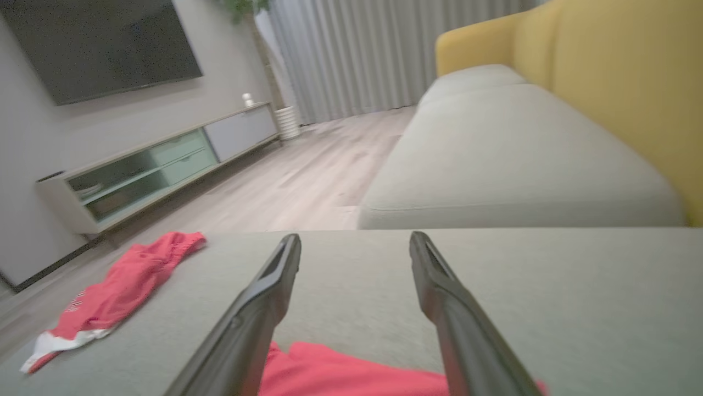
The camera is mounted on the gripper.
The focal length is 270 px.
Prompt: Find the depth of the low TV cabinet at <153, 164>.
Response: The camera is 188 centimeters from the low TV cabinet at <153, 164>.

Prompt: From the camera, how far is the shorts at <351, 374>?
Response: Estimated at 19 centimeters.

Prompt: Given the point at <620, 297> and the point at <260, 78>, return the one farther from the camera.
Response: The farther one is the point at <260, 78>.

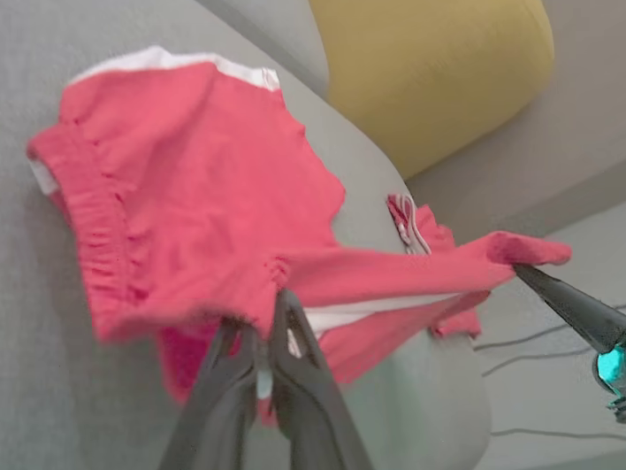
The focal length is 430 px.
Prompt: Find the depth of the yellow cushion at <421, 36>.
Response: The camera is 79 centimeters from the yellow cushion at <421, 36>.

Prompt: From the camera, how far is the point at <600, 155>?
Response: Estimated at 89 centimeters.

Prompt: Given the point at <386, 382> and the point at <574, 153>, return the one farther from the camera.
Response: The farther one is the point at <574, 153>.

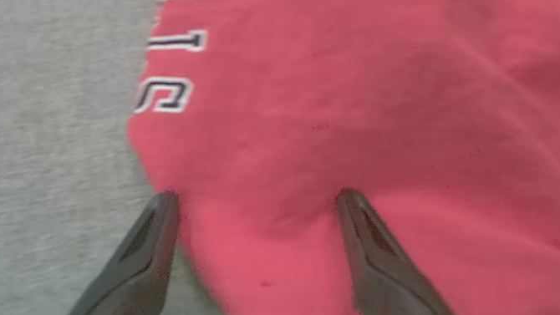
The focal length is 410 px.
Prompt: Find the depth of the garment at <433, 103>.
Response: The camera is 10 centimeters from the garment at <433, 103>.

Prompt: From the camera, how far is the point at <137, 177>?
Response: Estimated at 11 centimeters.

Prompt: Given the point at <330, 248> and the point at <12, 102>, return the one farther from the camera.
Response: The farther one is the point at <12, 102>.

